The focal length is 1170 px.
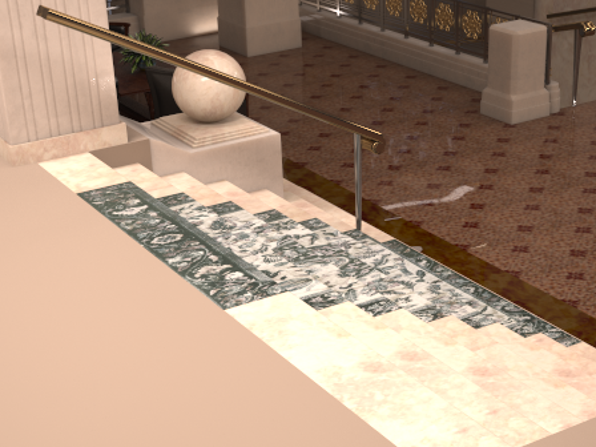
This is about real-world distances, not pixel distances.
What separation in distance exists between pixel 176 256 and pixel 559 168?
4.64 metres

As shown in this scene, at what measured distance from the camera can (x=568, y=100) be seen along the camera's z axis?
16688 mm

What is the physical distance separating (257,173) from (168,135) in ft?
2.17

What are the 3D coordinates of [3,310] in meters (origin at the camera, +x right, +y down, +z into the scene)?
(-1.32, 0.39, 5.22)

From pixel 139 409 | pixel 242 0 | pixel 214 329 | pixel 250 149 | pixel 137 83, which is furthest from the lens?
pixel 242 0

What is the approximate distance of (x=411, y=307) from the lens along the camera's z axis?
19.5 feet

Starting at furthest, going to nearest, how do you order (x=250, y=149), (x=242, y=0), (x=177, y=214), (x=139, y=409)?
(x=242, y=0) → (x=250, y=149) → (x=177, y=214) → (x=139, y=409)

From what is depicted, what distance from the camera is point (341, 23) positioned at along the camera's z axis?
13515mm

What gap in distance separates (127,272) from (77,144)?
189 centimetres

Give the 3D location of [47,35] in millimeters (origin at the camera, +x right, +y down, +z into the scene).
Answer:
(-1463, -1091, 6944)

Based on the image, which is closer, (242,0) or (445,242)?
(445,242)

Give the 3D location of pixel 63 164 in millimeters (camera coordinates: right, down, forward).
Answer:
(-1404, -349, 7056)

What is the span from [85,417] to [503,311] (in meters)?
2.88

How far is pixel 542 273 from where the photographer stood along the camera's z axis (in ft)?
25.0

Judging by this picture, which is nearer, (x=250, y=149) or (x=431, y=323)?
(x=431, y=323)

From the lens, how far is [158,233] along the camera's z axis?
598 centimetres

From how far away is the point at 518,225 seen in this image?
8.38 m

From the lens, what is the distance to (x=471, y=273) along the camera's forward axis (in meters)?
7.66

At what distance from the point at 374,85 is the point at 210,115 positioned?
4288mm

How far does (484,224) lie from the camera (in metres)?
8.43

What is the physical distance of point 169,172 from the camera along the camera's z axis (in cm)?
760

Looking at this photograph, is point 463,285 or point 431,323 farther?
point 463,285

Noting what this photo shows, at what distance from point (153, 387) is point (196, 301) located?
0.77 meters
